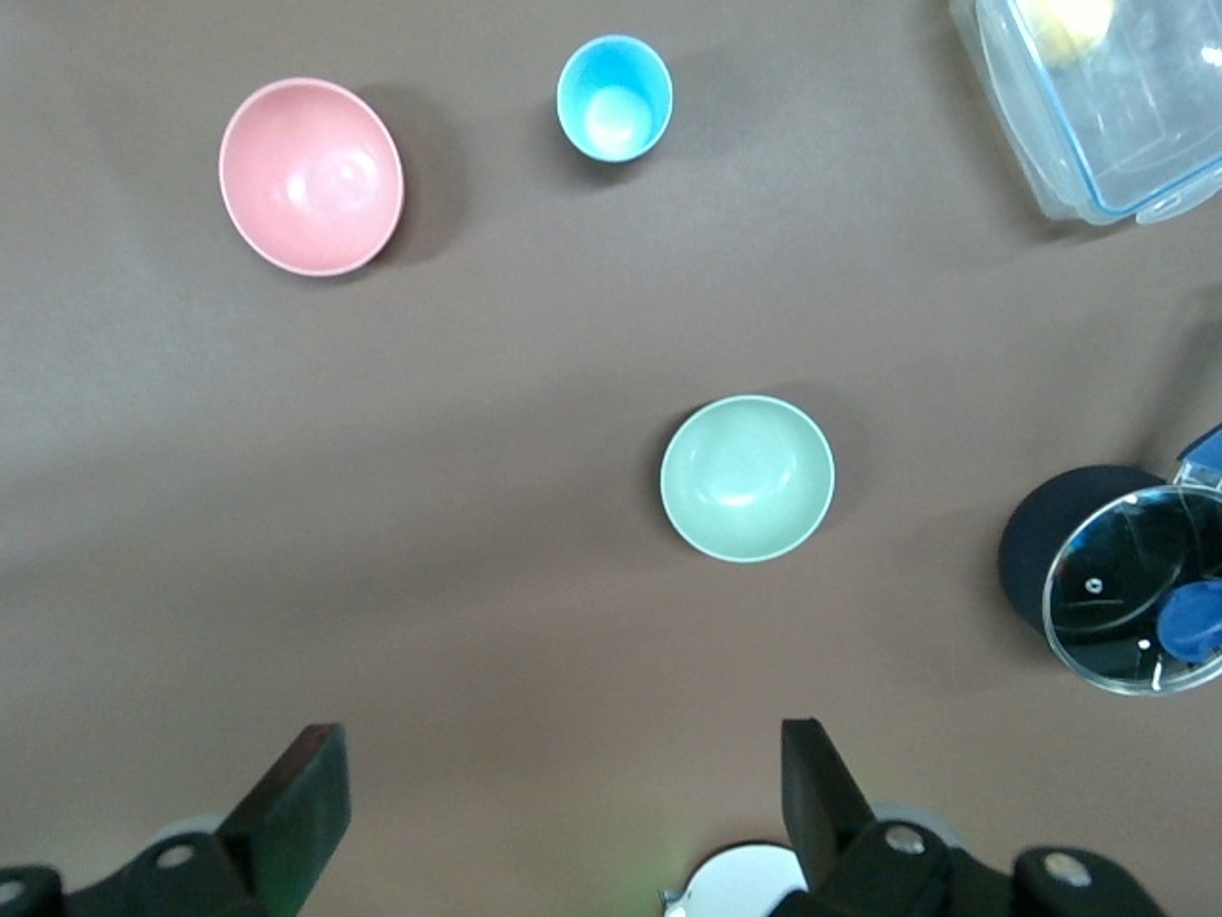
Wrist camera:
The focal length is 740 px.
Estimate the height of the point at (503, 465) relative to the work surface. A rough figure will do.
Relative to the work surface, the height of the point at (503, 465) is 0 centimeters.
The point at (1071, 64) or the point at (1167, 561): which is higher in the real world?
The one that's higher is the point at (1167, 561).
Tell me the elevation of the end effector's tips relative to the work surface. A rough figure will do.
The tool tip's height over the work surface is 47 centimeters.
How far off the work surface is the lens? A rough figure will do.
The lens's height over the work surface is 61 centimeters.
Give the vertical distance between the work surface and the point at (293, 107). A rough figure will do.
Relative to the work surface, the height of the point at (293, 107) is 3 centimeters.
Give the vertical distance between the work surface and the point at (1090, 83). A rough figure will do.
Relative to the work surface, the height of the point at (1090, 83) is 4 centimeters.
